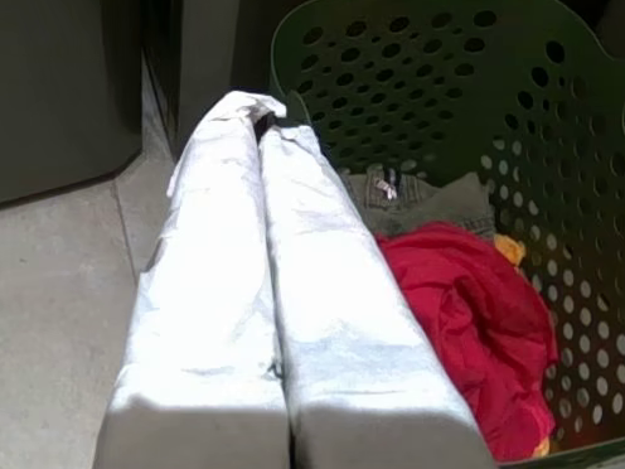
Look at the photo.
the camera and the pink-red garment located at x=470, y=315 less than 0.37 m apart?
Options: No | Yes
No
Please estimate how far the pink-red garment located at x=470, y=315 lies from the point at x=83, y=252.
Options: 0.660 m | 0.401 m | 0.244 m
0.401 m
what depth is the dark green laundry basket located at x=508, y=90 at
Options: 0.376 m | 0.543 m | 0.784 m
0.784 m
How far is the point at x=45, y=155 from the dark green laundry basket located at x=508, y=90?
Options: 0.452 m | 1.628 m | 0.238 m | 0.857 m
0.452 m
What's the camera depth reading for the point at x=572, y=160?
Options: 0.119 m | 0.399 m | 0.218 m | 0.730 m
0.730 m
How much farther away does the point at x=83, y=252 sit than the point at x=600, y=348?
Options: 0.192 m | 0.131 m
0.131 m
